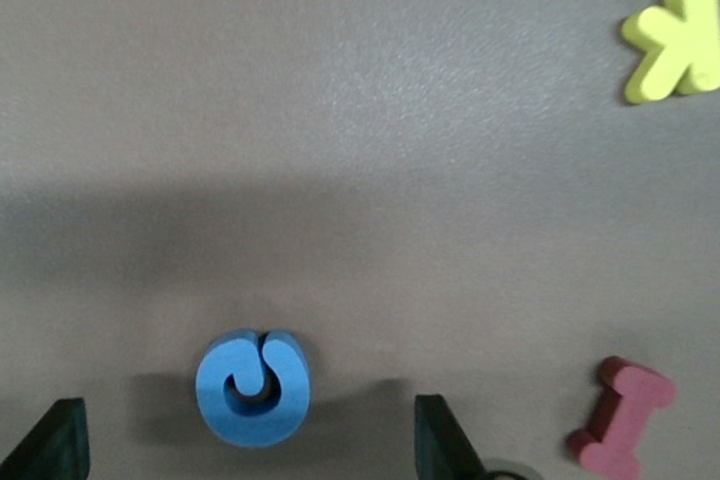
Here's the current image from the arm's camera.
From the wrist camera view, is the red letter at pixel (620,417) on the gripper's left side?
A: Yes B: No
B
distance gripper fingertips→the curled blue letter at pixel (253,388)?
1.6 cm
